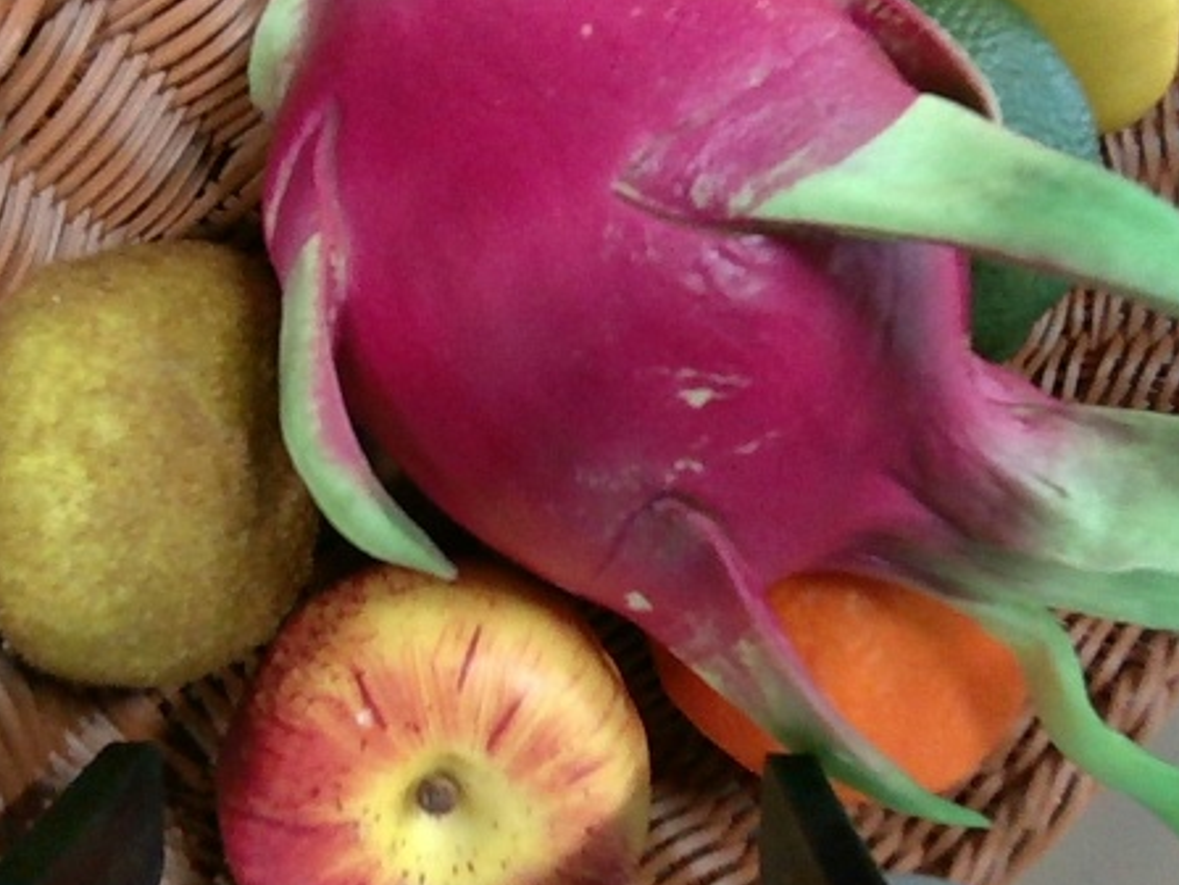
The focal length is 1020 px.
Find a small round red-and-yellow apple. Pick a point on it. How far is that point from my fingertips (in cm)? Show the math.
Where the fingertips would meet: at (462, 811), depth ≈ 16.4 cm
Small round red-and-yellow apple: at (435, 823), depth ≈ 15.5 cm
Ahead = object depth - fingertip depth = 15.5 - 16.4 = -0.9 cm
Right of the fingertips ≈ -0.4 cm
Down from the fingertips ≈ -0.1 cm
Distance = √(ahead² + right² + down²) = √((-0.9)² + (-0.4)² + (-0.1)²) = 1.0 cm
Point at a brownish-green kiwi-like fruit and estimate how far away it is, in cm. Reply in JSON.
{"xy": [132, 462], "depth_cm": 13.8}
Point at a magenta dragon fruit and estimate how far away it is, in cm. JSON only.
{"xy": [601, 285], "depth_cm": 12.1}
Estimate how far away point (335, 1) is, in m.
0.142
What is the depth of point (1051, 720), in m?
0.175
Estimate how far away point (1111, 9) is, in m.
0.200
